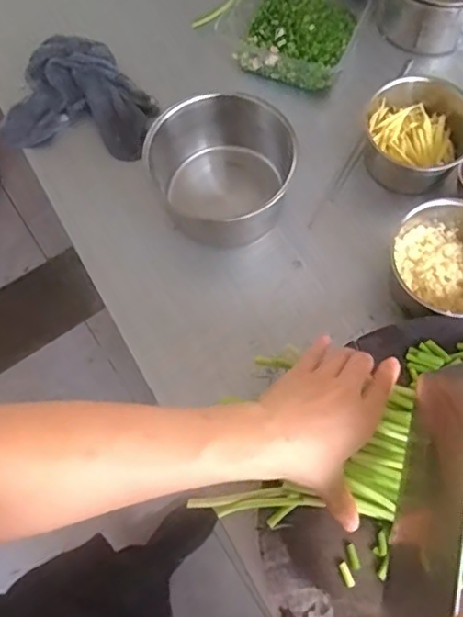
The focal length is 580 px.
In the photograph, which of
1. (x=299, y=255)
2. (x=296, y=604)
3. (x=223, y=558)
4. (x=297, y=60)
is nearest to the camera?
(x=296, y=604)

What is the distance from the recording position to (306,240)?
63.2cm

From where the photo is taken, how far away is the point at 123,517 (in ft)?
4.22

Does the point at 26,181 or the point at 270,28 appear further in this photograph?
the point at 26,181

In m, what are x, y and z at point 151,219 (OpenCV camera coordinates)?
(-0.091, -0.101, 0.652)

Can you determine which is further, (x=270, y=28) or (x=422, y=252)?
(x=270, y=28)

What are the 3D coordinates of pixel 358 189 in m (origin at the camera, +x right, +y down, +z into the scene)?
(0.146, -0.137, 0.657)

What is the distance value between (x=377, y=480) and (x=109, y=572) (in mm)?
274

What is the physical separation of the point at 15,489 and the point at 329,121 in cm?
55.2

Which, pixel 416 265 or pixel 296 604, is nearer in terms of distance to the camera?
pixel 296 604

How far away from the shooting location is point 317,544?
1.566 feet

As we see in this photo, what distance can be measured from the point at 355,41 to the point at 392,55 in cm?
5.1

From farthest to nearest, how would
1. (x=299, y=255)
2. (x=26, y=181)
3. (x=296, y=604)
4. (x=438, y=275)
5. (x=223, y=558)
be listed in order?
(x=26, y=181) > (x=223, y=558) > (x=299, y=255) > (x=438, y=275) > (x=296, y=604)

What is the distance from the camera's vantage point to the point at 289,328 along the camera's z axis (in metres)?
0.58

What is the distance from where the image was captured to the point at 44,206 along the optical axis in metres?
1.50

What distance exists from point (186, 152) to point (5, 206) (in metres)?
1.00

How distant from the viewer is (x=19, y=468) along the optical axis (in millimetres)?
309

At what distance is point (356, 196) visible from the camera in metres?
0.65

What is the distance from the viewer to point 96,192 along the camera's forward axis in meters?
0.67

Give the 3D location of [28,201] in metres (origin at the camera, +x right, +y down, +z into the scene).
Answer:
(-0.521, -0.277, 1.492)

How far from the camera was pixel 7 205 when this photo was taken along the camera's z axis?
1502 millimetres

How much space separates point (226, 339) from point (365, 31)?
415 millimetres

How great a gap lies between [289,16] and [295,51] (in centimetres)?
4.6
